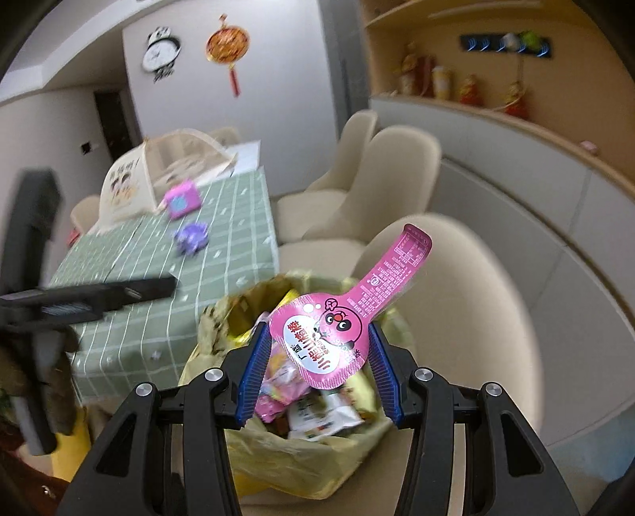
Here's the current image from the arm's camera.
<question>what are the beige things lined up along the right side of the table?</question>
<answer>chairs</answer>
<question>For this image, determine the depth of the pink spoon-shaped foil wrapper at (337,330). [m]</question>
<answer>Approximately 0.12 metres.</answer>
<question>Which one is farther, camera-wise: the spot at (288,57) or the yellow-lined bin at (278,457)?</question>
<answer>The spot at (288,57).</answer>
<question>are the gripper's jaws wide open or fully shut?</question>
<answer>partly open, not fully shut</answer>
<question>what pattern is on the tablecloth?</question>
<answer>white grid lines on green</answer>
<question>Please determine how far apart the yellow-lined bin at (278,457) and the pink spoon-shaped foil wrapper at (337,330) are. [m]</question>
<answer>Approximately 0.13 metres.</answer>
